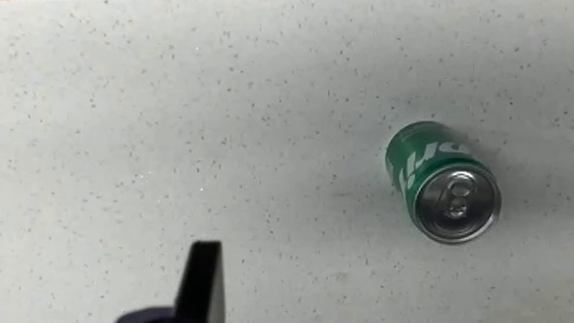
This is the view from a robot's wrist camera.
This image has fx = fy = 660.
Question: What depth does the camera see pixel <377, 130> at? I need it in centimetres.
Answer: about 50.0 centimetres

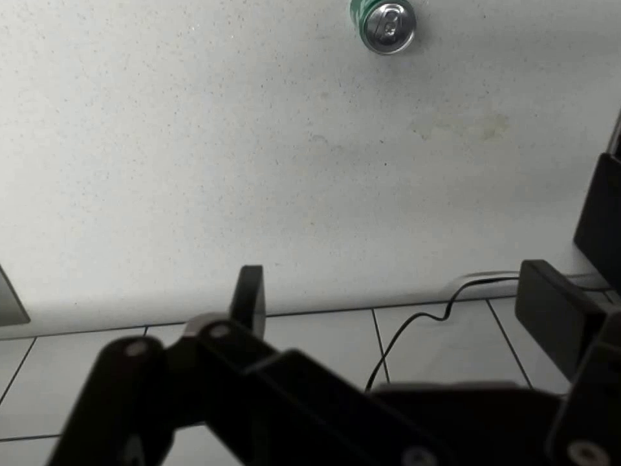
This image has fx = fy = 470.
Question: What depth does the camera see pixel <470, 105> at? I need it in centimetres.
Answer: about 63.0 centimetres

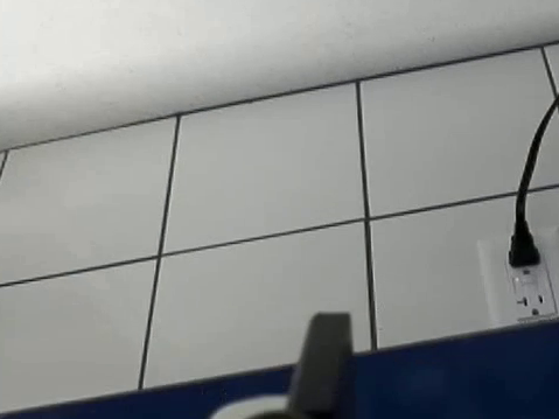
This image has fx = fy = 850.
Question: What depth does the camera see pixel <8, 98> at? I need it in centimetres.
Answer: about 97.0 centimetres

